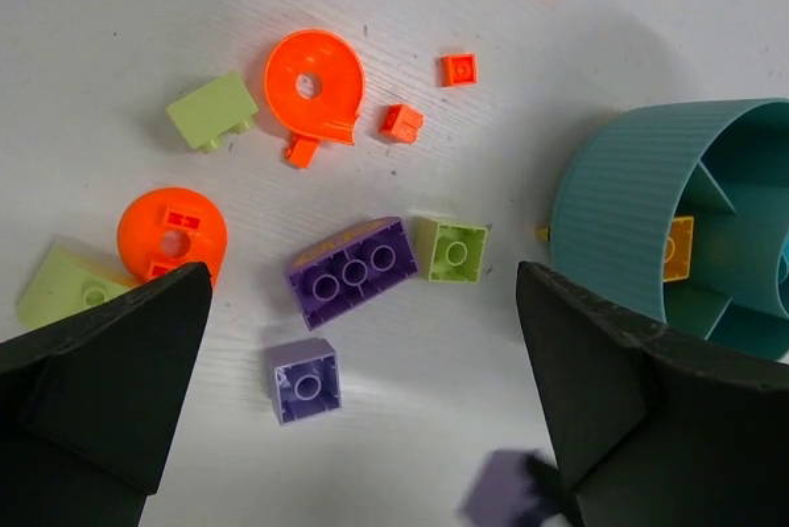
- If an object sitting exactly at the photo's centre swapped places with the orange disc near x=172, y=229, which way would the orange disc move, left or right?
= right
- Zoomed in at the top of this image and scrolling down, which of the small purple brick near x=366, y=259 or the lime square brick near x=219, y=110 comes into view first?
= the lime square brick
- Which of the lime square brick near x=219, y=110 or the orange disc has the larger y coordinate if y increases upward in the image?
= the lime square brick
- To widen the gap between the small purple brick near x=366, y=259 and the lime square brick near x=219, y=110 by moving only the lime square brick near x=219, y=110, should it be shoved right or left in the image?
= left
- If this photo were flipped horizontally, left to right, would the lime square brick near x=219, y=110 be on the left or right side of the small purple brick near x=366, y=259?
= right
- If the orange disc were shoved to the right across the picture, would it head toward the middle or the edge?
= the middle
